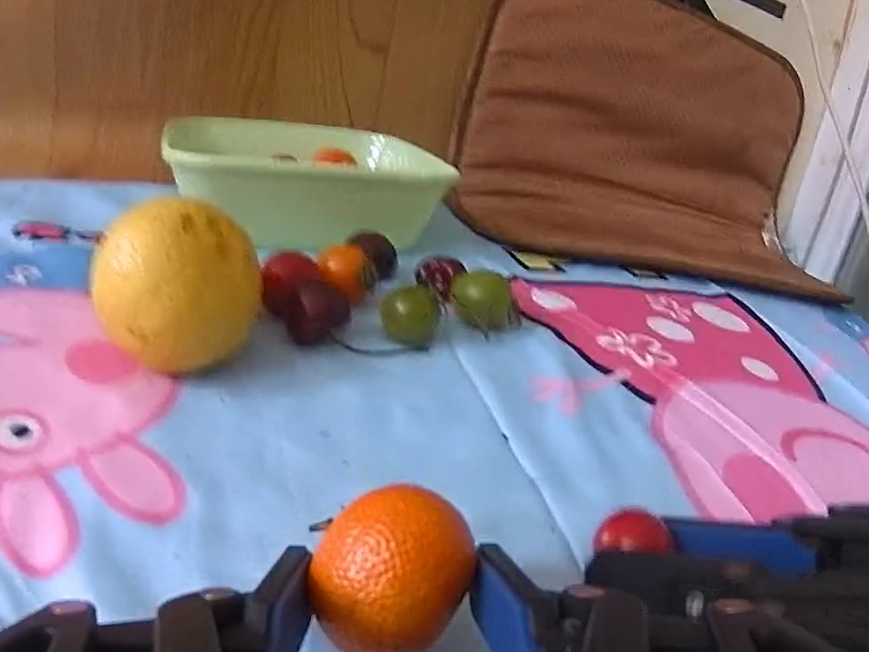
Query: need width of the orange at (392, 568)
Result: ~3.1 cm
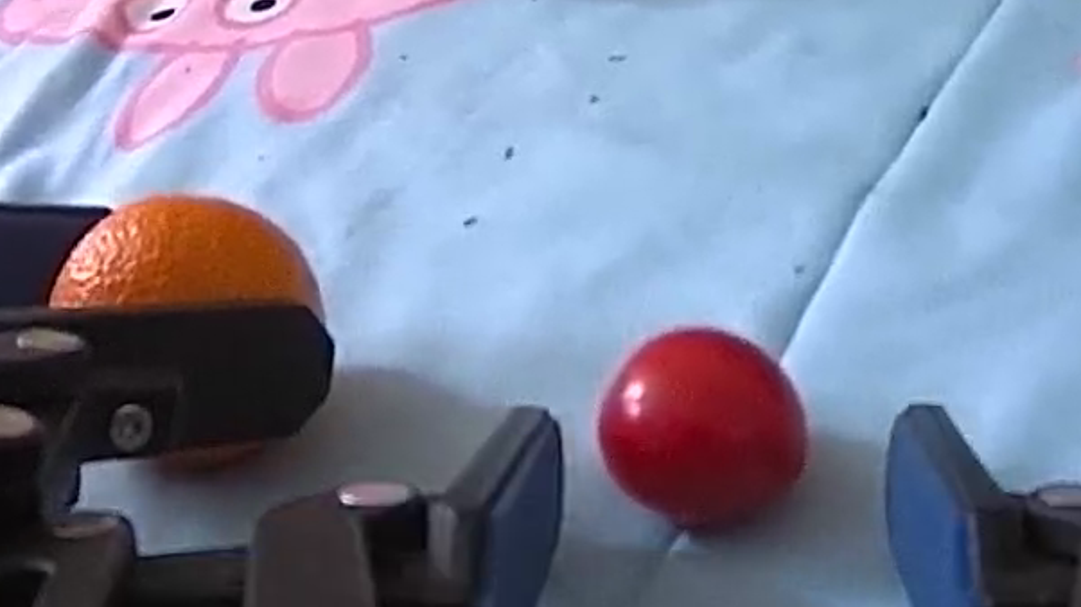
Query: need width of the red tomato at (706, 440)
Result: ~2.3 cm
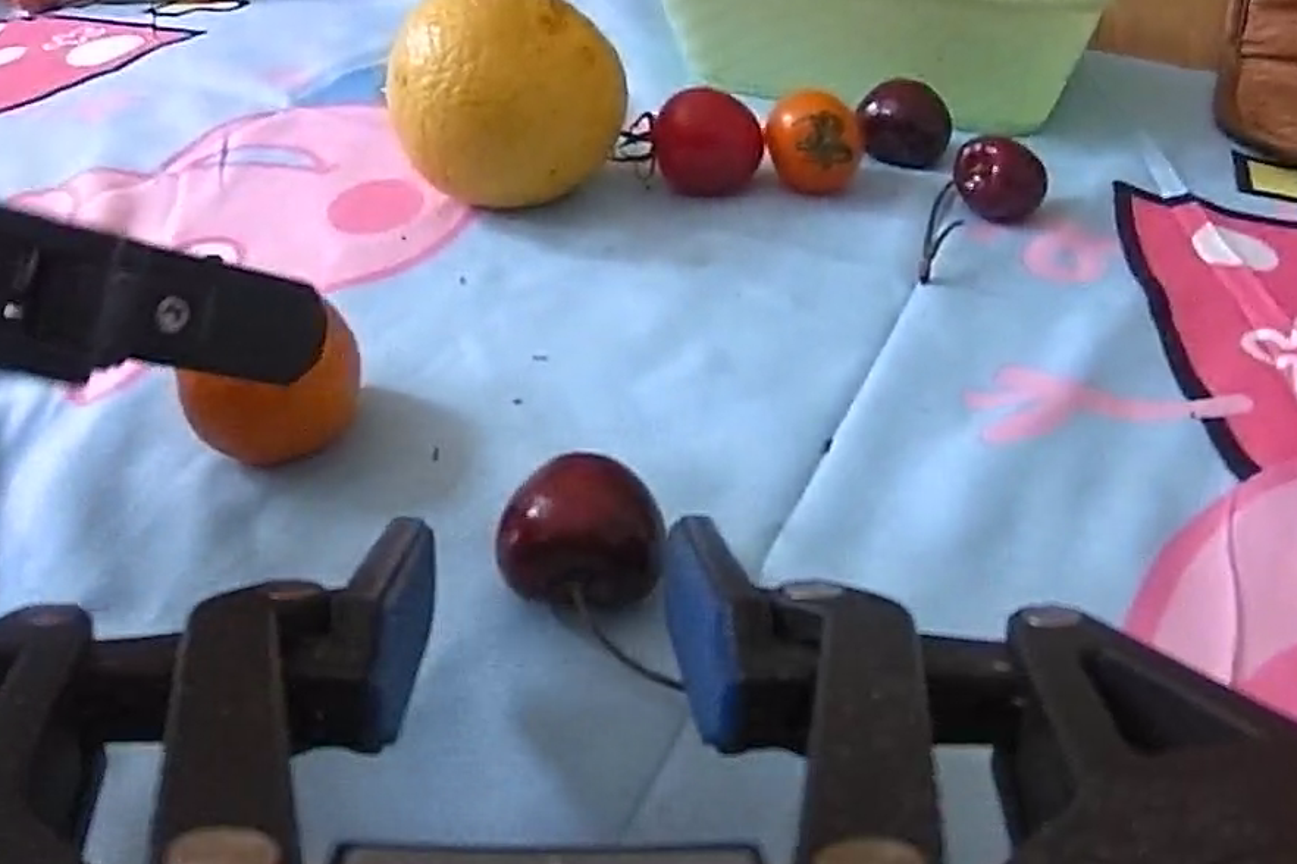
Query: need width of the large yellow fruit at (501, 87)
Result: ~6.5 cm
